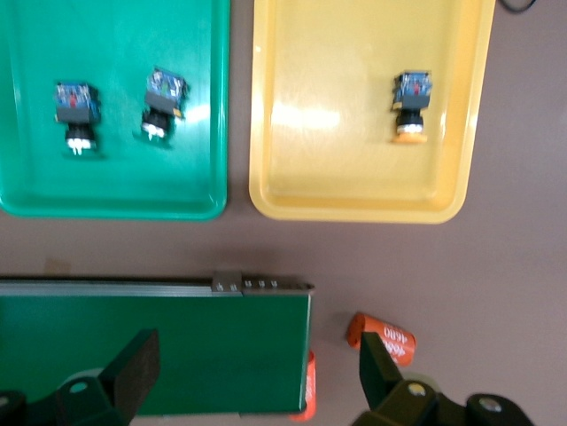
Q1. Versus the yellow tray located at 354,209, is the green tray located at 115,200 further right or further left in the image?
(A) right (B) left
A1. (B)

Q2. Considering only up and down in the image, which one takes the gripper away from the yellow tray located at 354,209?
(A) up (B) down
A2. (B)

